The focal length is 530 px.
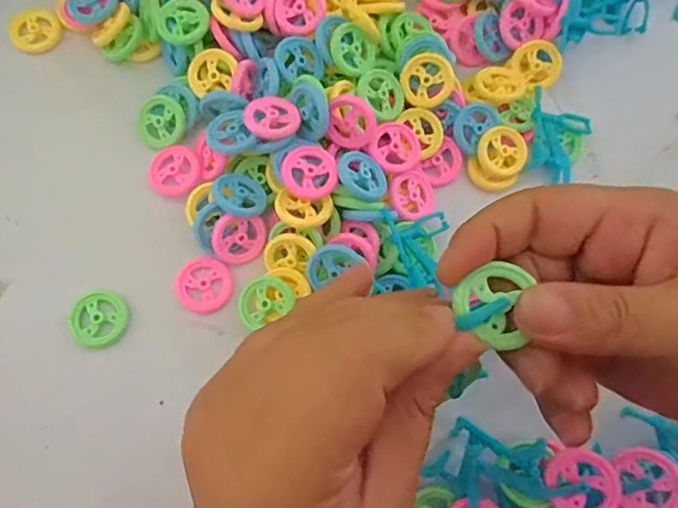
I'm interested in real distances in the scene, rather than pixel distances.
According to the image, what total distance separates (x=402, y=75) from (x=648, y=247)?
0.580ft

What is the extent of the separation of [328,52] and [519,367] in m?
0.202

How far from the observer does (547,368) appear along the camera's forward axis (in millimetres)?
176

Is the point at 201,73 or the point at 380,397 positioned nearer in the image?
the point at 380,397

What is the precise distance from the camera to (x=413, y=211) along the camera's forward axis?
11.91 inches

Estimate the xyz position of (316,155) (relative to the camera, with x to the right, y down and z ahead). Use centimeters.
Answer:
(-1.2, -5.2, 28.0)

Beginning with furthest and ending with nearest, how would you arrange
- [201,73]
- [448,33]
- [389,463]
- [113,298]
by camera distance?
[448,33] → [201,73] → [113,298] → [389,463]

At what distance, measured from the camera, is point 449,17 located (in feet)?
1.120

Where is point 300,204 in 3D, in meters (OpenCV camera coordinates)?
(-0.021, -0.026, 0.278)

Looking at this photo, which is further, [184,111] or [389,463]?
[184,111]

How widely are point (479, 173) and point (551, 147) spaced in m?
0.045

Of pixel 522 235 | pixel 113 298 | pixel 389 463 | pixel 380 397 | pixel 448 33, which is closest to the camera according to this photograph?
pixel 380 397

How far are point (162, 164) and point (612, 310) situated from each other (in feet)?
0.772

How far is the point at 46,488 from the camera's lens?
26.0 centimetres

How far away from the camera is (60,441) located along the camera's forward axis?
10.59 inches

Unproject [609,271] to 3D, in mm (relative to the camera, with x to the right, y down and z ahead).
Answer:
(92, 6, 186)

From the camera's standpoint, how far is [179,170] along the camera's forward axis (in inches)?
11.65

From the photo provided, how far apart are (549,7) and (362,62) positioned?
121 millimetres

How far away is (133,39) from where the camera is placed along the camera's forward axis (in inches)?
12.32

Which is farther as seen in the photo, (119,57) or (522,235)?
(119,57)

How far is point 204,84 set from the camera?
0.987 ft

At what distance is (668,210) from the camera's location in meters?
0.178

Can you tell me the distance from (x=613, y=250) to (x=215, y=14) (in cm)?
24.0
